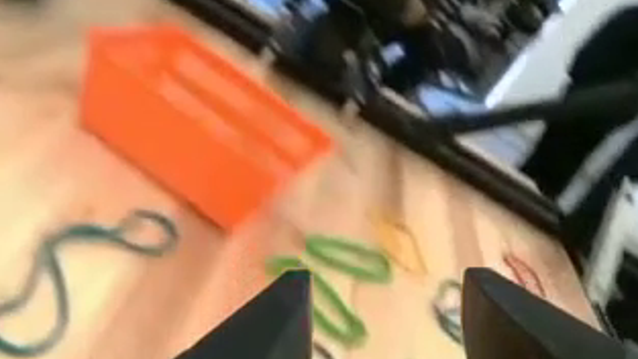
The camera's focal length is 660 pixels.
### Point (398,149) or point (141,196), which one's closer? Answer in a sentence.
Between point (141,196) and point (398,149), the one that comes first in depth is point (141,196).

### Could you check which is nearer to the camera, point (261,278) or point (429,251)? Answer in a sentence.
Between point (261,278) and point (429,251), the one closer to the camera is point (261,278).

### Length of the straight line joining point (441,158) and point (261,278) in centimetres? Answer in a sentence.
Measured in 3D, the distance from point (441,158) to point (261,278) is 41.8 cm.

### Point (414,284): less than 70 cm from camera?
yep

